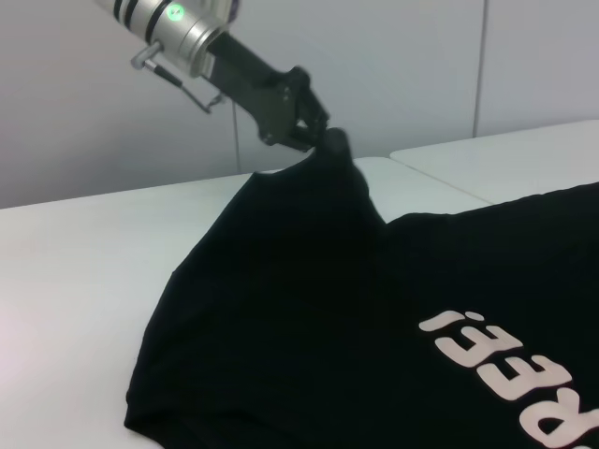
Prompt: What is the Euclidean distance between the white table at x=76, y=282 and the grey wall at x=393, y=65 in metres? Round it. Tell me briefly.
Response: It's about 0.56m.

Prompt: Where along the depth axis is point x=572, y=171, counting from the camera in metres? Round it. Tell me briefly.
Response: Maybe 0.74m.

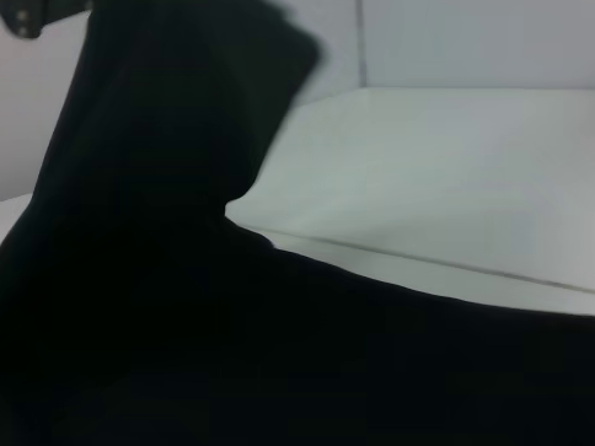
Prompt: What is the Euclidean distance between point x=402, y=63 and point x=250, y=396 in metres? Round it. Tell me briefly.
Response: It's about 0.88m.

Prompt: Where along the depth axis is point x=412, y=323, counting from the camera in metres? Round it. Tell me briefly.
Response: Maybe 0.40m.

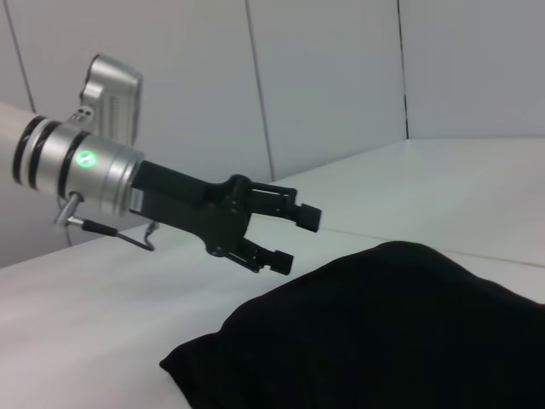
Prompt: What is the Euclidean distance between the cloth at x=401, y=333 and point x=90, y=260 in metres? Round it. Tell me briefly.
Response: It's about 0.45m.

Prompt: Where along the depth axis is point x=92, y=347, counting from the camera in metres? Round it. Tell me briefly.
Response: Maybe 0.43m.

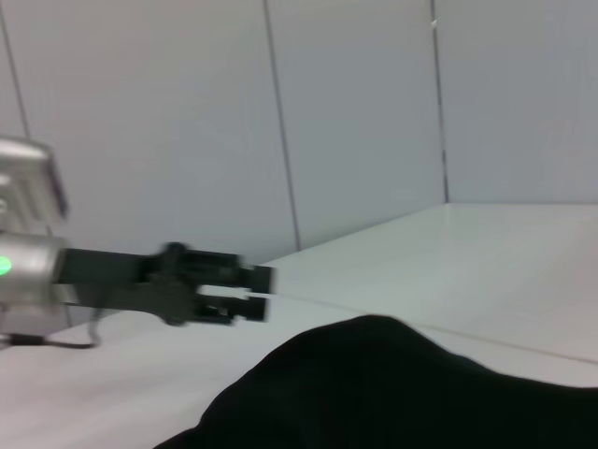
Prompt: What is the Euclidean distance between point x=467, y=261 and point x=484, y=278 in metres? Round it. Tell me briefly.
Response: It's about 0.09m.

Prompt: Where along the depth axis is point x=339, y=123, counting from the camera in metres? Round it. Tell me briefly.
Response: Maybe 1.03m.

